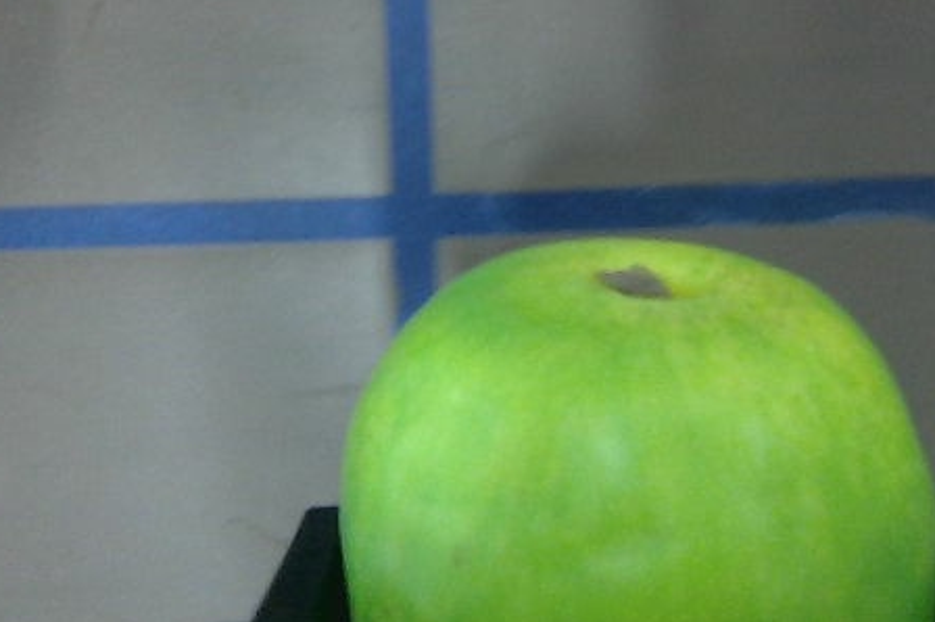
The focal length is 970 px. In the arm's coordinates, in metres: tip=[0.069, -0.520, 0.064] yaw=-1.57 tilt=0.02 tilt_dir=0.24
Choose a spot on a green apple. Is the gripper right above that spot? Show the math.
Green apple: pixel (633, 462)
Going straight down, the gripper lands at: (619, 532)
Offset right in the image ≈ 0.000 m
Offset up in the image ≈ 0.025 m
Image right, in the arm's axes = (cos(yaw), sin(yaw)) = (cos(-1.57), sin(-1.57)) = (0.001, -1.000)
Image up, in the arm's axes = (-sin(yaw), cos(yaw)) = (1.000, 0.001)
Move = offset right × image right + offset up × image up = 0.000 × (0.001, -1.000) + 0.025 × (1.000, 0.001) = (0.025, 0.000) m
Target = tip + move = (0.069, -0.520) + (0.025, 0.000) = (0.094, -0.520) m
Distance to move = √(0.025² + 0.000²) = 0.025 m
Lined up (within 0.02 m)? 0.025 ≥ 0.02, so no
